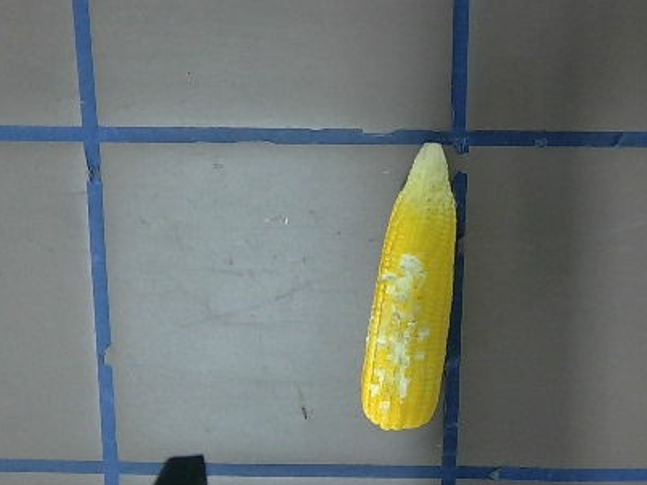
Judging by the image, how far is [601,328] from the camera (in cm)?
48.8

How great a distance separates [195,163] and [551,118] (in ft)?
0.741

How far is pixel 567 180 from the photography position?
464mm

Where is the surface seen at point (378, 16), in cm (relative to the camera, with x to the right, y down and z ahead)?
(3.3, -13.7, 44.8)

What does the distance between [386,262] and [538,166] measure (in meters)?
0.116

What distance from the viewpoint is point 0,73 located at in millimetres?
476

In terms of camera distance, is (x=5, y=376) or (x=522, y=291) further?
(x=5, y=376)

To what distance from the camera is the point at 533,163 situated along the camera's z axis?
463 mm

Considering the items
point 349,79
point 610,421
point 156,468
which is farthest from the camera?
point 156,468

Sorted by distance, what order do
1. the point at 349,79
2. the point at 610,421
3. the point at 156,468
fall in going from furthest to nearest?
the point at 156,468 → the point at 610,421 → the point at 349,79

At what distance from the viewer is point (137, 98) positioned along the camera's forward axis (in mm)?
474

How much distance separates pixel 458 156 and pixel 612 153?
0.096 m

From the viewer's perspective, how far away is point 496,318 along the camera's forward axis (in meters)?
0.493

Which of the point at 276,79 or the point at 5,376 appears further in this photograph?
the point at 5,376

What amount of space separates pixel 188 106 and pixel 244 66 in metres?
0.044

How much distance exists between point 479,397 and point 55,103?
0.335 meters

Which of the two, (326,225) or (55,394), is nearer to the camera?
(326,225)

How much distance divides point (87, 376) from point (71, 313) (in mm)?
46

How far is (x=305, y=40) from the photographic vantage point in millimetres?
456

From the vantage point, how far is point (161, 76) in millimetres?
469

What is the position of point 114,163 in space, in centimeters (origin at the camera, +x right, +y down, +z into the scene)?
(-13.2, -5.1, 48.6)

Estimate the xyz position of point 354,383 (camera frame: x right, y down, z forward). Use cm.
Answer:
(2.1, 9.5, 51.4)

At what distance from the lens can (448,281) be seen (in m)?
0.446
